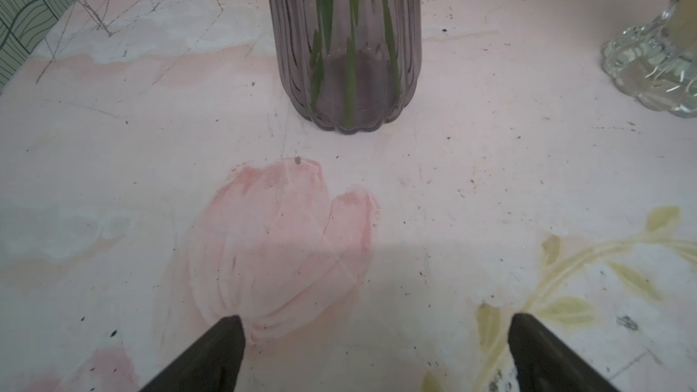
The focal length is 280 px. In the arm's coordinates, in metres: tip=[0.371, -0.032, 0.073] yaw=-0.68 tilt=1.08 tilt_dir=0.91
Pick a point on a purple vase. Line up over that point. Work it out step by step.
Purple vase: at (348, 35)
Spot straight below the gripper: (381, 349)
Error right in the image ~ -0.014 m
Error up in the image ~ 0.127 m
Image right, in the arm's axes = (cos(yaw), sin(yaw)) = (cos(-0.68), sin(-0.68)) = (0.778, -0.629)
Image up, in the arm's axes = (-sin(yaw), cos(yaw)) = (0.629, 0.778)
Move = error right * image right + error up * image up = -0.014 * (0.778, -0.629) + 0.127 * (0.629, 0.778) = (0.069, 0.108) m
New position = tip + move = (0.371, -0.032) + (0.069, 0.108) = (0.440, 0.076) m
Distance to move = sqrt(0.069**2 + 0.108**2) = 0.128 m
Lined up to begin with (within 0.02 m)? 0.128 >= 0.02, so no
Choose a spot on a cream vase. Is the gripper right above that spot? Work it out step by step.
Cream vase: at (686, 35)
Spot straight below the gripper: (381, 349)
Error right in the image ~ 0.213 m
Error up in the image ~ 0.168 m
Image right, in the arm's axes = (cos(yaw), sin(yaw)) = (cos(-0.68), sin(-0.68)) = (0.778, -0.629)
Image up, in the arm's axes = (-sin(yaw), cos(yaw)) = (0.629, 0.778)
Move = error right * image right + error up * image up = 0.213 * (0.778, -0.629) + 0.168 * (0.629, 0.778) = (0.271, -0.003) m
New position = tip + move = (0.371, -0.032) + (0.271, -0.003) = (0.642, -0.035) m
Distance to move = sqrt(0.271**2 + (-0.003)**2) = 0.271 m
Lined up (within 0.02 m)? 0.271 >= 0.02, so no
